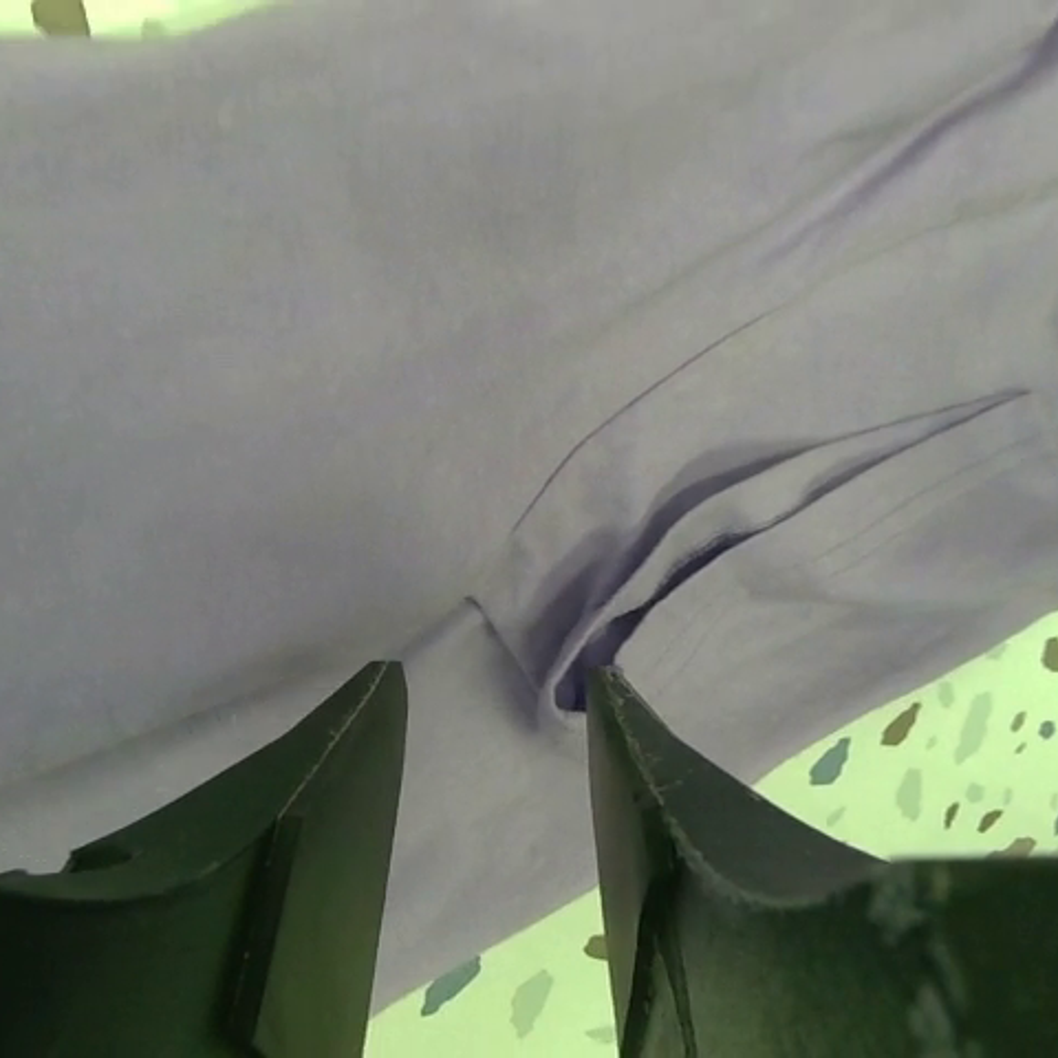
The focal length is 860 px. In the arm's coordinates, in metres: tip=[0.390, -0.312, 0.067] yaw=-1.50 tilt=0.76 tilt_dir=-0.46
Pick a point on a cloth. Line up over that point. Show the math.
Cloth: pixel (494, 342)
Going straight down, the gripper lands at: (400, 600)
Offset right in the picture ~ 0.023 m
Offset up in the picture ~ 0.057 m
Picture right, in the arm's axes = (cos(yaw), sin(yaw)) = (cos(-1.50), sin(-1.50)) = (0.071, -0.997)
Picture up, in the arm's axes = (-sin(yaw), cos(yaw)) = (0.997, 0.071)
Move = offset right * picture right + offset up * picture up = 0.023 * (0.071, -0.997) + 0.057 * (0.997, 0.071) = (0.058, -0.019) m
Target = tip + move = (0.390, -0.312) + (0.058, -0.019) = (0.448, -0.331) m
Distance to move = sqrt(0.058**2 + (-0.019)**2) = 0.061 m
Lined up before moving (within 0.02 m)? 0.061 >= 0.02, so no
